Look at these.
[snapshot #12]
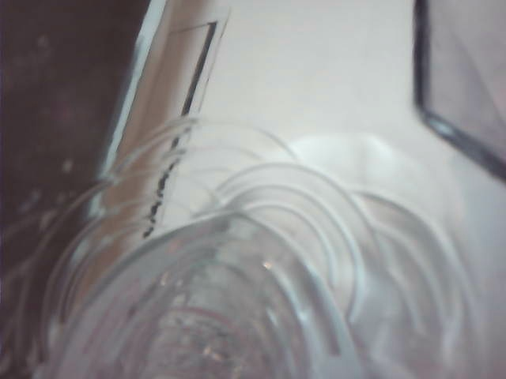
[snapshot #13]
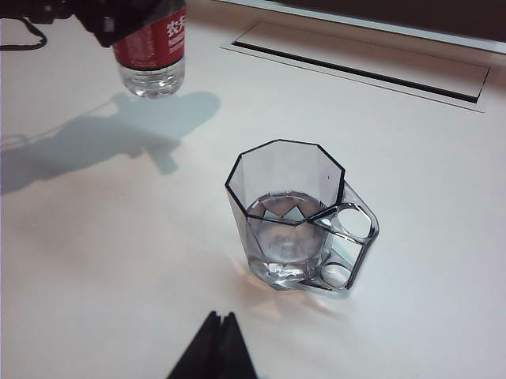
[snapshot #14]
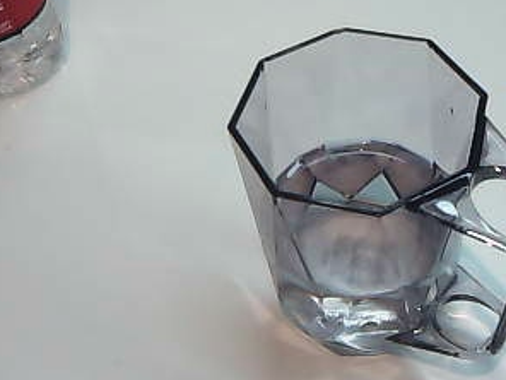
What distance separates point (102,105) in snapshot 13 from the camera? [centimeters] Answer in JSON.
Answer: {"answer_cm": 50.3}
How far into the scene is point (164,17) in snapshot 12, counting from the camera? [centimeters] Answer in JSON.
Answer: {"answer_cm": 44.2}
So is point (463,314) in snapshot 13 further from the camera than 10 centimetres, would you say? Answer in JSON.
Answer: {"answer": true}
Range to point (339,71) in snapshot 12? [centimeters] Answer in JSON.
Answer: {"answer_cm": 21.7}
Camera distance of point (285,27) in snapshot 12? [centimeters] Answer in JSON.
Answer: {"answer_cm": 26.5}
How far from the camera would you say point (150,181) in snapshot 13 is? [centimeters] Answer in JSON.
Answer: {"answer_cm": 39.5}
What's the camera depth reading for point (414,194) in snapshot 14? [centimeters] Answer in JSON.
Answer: {"answer_cm": 21.9}
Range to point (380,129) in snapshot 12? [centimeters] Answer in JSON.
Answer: {"answer_cm": 18.7}
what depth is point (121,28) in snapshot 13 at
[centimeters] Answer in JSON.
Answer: {"answer_cm": 28.1}
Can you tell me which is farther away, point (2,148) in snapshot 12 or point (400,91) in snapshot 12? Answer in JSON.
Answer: {"answer": "point (2,148) in snapshot 12"}
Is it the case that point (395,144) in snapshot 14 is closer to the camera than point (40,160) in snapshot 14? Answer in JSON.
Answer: {"answer": true}
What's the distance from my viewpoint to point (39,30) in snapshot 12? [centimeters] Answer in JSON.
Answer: {"answer_cm": 35.6}
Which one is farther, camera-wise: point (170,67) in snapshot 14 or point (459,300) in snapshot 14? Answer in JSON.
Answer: {"answer": "point (170,67) in snapshot 14"}
